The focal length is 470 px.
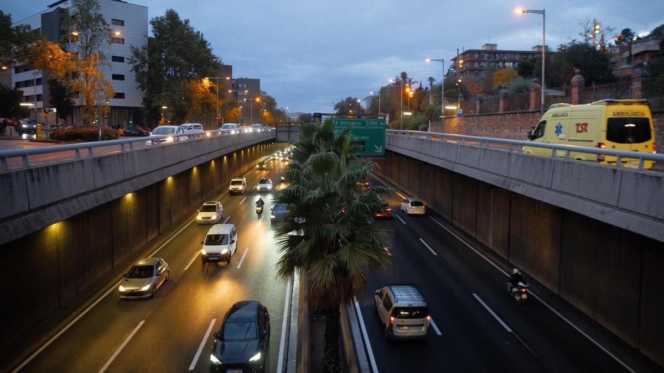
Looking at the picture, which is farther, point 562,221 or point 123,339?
point 562,221

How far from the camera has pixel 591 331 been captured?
15.6 metres

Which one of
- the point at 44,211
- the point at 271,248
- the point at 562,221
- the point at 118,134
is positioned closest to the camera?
the point at 44,211

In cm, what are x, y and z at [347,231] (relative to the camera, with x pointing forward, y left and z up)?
(1128, -37, -110)

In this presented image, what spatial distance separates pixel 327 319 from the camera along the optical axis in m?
11.3

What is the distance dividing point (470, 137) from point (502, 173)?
378 centimetres

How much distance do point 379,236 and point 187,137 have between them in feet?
79.5

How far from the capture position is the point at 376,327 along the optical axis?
1650 centimetres

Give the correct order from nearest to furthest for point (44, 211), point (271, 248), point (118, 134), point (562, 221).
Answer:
1. point (44, 211)
2. point (562, 221)
3. point (271, 248)
4. point (118, 134)

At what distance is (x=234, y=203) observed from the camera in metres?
41.1

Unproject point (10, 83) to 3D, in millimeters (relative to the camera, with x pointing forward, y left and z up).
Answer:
(78500, 54311, 17465)

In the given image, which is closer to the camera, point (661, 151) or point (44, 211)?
point (44, 211)

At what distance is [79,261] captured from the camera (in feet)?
59.8

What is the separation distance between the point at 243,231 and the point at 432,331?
17268 millimetres

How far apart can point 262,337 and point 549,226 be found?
12.7m

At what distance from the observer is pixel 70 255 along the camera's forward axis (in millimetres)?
17391

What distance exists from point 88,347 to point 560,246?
17.2 metres

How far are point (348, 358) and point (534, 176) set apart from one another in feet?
30.0

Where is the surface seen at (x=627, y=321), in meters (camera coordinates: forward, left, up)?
(14.46, -9.20, -4.20)

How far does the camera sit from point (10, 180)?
11.3 m

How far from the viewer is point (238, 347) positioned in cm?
1270

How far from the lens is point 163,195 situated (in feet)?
94.7
